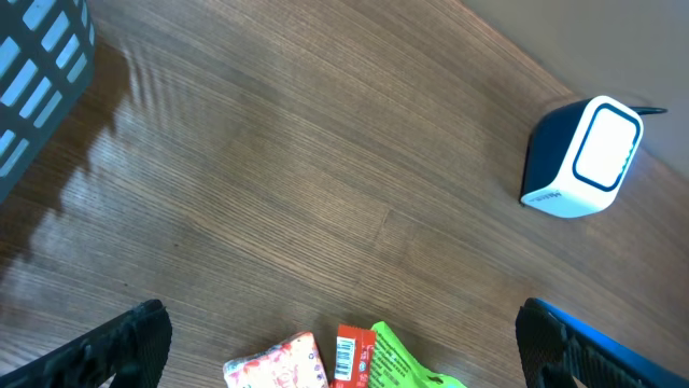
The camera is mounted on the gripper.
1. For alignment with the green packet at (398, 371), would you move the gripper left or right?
right
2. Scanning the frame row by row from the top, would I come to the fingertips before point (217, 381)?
yes
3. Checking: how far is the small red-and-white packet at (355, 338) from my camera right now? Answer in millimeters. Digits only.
304
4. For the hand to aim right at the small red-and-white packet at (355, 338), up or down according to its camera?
down
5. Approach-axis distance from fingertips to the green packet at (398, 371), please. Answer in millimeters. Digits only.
141
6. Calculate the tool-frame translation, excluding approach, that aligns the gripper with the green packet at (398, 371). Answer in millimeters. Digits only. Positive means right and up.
(48, -209)
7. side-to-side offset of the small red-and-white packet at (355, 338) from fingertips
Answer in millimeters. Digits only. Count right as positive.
8
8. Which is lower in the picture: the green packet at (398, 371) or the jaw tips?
the green packet at (398, 371)
